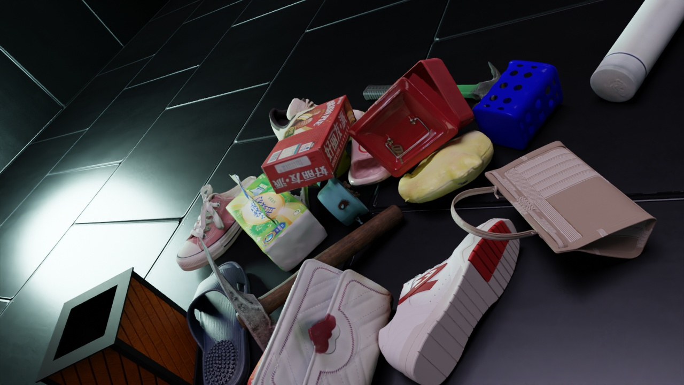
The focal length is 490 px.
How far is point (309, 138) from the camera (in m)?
0.856
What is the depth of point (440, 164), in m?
0.747
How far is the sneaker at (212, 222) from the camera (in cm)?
98.7
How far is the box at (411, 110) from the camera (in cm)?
81.1
